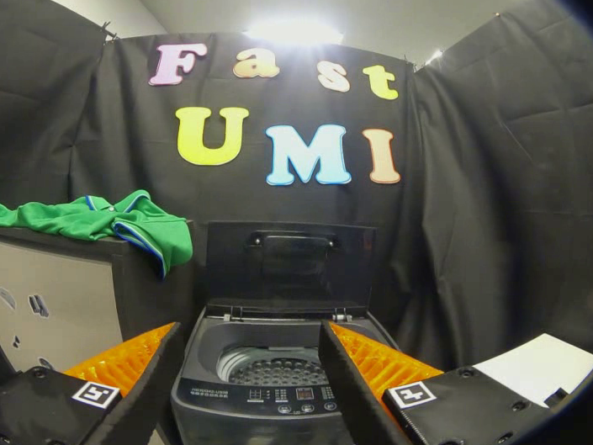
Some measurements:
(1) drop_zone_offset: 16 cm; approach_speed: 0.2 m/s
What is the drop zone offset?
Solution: The drop zone offset is 16 cm.
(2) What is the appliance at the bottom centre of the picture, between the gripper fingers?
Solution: A top-loading washing machine
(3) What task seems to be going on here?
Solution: Loading laundry into a machine
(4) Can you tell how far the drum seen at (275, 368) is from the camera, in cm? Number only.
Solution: 50.8
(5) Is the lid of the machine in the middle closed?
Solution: No, it's open.
